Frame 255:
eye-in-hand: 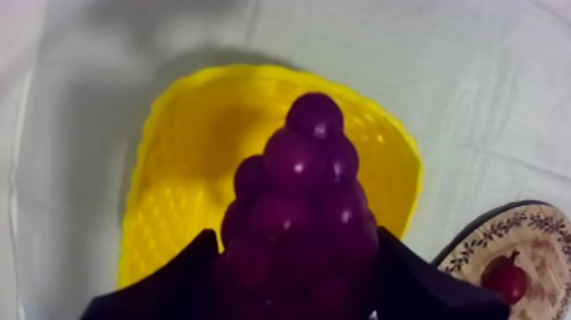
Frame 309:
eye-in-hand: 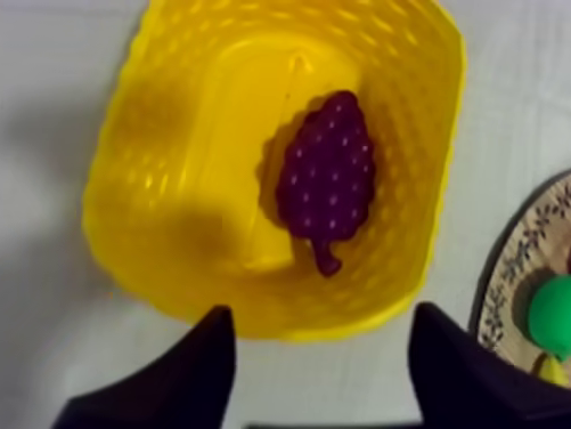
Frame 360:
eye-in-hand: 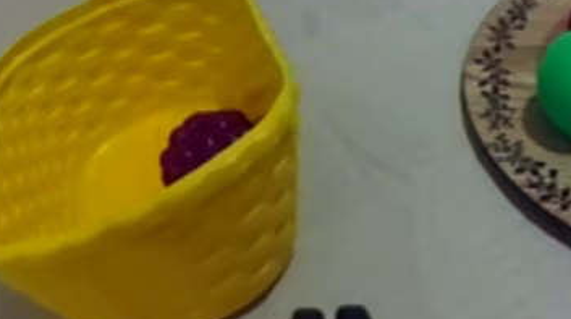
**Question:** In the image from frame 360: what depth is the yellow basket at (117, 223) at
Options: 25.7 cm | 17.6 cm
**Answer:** 25.7 cm

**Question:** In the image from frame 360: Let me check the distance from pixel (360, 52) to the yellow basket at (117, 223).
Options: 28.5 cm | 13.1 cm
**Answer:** 28.5 cm

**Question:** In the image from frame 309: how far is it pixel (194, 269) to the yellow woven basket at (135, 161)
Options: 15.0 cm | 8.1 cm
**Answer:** 8.1 cm

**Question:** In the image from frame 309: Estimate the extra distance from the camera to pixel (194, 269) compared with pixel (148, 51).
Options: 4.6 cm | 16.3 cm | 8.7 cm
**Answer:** 4.6 cm

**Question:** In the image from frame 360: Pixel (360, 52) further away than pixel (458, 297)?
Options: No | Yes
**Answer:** Yes

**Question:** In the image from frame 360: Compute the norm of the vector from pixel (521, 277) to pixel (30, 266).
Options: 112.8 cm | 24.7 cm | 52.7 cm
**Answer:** 24.7 cm

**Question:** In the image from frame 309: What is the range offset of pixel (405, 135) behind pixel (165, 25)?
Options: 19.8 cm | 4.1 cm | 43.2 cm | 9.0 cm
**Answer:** 4.1 cm

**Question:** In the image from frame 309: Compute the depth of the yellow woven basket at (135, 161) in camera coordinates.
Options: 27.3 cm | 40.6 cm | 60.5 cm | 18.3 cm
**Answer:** 27.3 cm

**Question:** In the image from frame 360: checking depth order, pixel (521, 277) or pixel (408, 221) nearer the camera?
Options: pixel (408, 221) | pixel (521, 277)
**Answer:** pixel (521, 277)

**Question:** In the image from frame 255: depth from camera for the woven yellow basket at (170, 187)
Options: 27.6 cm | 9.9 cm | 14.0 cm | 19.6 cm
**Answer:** 27.6 cm

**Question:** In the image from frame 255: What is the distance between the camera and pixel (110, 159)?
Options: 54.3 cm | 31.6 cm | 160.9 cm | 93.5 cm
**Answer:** 31.6 cm

